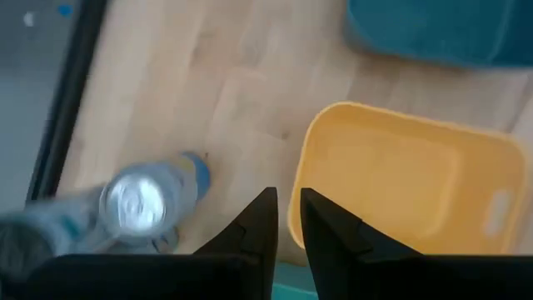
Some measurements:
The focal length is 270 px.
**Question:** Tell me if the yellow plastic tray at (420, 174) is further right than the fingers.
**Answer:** yes

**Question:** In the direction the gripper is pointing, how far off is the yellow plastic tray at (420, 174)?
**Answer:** about 198 millimetres

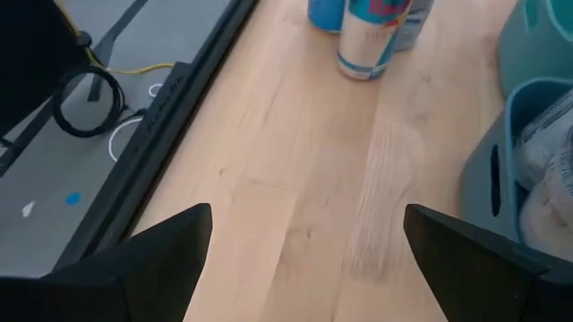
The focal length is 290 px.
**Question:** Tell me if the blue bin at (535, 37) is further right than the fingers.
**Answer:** yes

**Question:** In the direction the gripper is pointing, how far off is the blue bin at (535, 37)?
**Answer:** about 152 millimetres

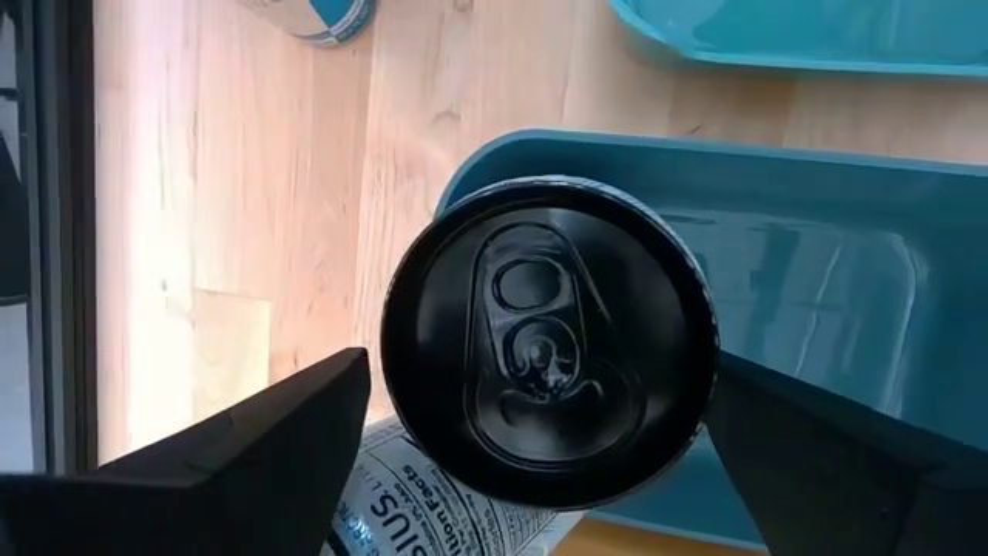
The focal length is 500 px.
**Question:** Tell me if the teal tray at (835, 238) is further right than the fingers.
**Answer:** yes

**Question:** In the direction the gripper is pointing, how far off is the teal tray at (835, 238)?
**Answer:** about 106 millimetres

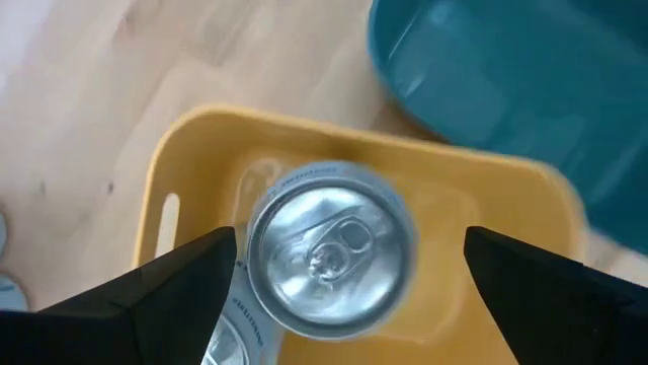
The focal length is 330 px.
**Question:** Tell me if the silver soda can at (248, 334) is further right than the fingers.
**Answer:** no

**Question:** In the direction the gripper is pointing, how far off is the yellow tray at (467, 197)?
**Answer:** about 108 millimetres

